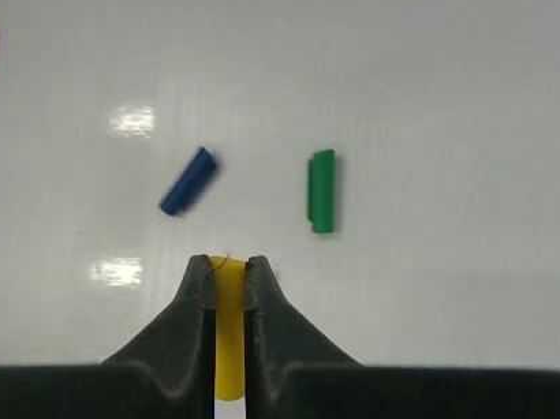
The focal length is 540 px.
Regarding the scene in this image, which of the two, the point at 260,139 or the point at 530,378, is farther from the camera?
the point at 260,139

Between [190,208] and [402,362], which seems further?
[190,208]

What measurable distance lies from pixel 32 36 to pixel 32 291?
0.170 metres

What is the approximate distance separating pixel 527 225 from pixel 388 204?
6.3 cm

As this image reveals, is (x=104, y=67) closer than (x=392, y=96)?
No

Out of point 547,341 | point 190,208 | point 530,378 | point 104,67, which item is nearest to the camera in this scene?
point 530,378

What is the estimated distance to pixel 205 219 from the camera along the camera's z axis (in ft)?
0.968

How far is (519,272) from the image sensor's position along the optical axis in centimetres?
25.1

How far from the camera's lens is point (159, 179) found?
0.306 m

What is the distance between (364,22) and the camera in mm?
286

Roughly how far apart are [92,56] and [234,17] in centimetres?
9.6

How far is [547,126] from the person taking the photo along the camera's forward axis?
25.7cm

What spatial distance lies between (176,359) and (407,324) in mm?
200

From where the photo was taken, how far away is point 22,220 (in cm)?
32.8

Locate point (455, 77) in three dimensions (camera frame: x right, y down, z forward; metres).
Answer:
(0.086, -0.065, 0.270)

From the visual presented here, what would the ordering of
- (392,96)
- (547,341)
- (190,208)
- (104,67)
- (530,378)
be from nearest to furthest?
(530,378)
(547,341)
(392,96)
(190,208)
(104,67)

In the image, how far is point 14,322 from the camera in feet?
1.049

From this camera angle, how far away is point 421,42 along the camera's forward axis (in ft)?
0.909

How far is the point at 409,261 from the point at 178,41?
182 mm

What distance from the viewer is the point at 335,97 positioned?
28.5 centimetres

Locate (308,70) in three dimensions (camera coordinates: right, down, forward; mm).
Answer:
(15, -75, 291)

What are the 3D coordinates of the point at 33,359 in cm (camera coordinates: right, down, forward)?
(-15.0, 9.1, 31.3)

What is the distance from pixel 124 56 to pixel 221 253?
0.453 feet
